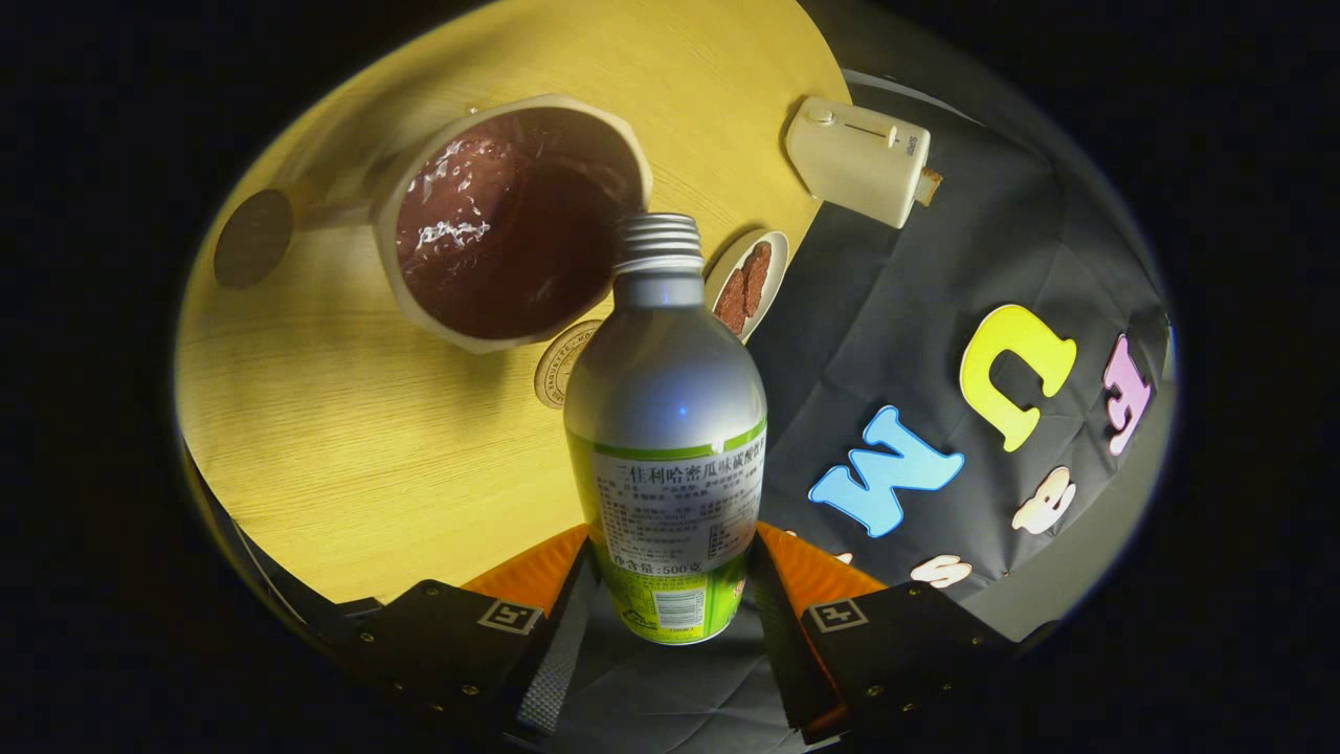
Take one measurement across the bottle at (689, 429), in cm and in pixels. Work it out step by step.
Actual span ≈ 5.6 cm
Opposite edges: (565, 429), (765, 429)
Span in pixels = 765 − 565 = 200 px
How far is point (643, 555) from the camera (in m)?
0.10
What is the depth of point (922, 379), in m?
0.60
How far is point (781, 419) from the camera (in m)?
0.77
